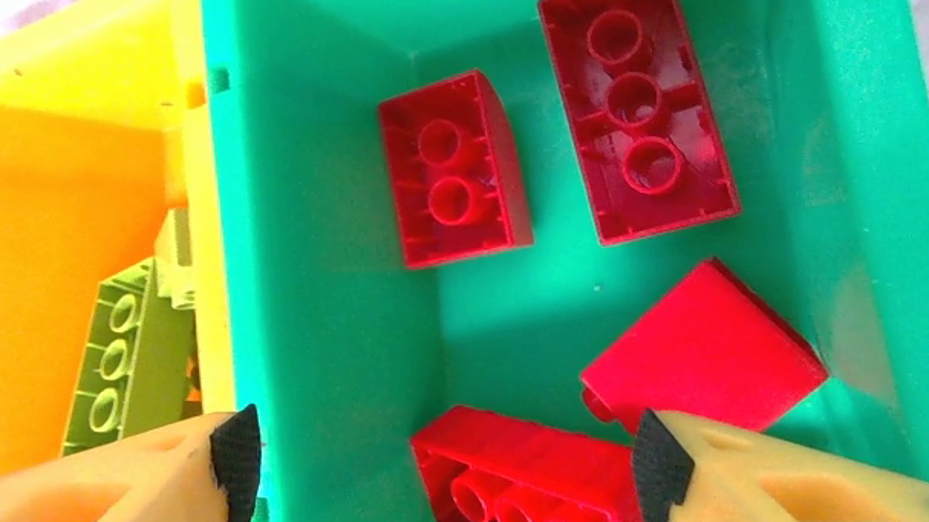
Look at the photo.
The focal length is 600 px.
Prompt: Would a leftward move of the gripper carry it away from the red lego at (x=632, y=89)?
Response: Yes.

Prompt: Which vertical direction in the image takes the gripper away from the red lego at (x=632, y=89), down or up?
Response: down

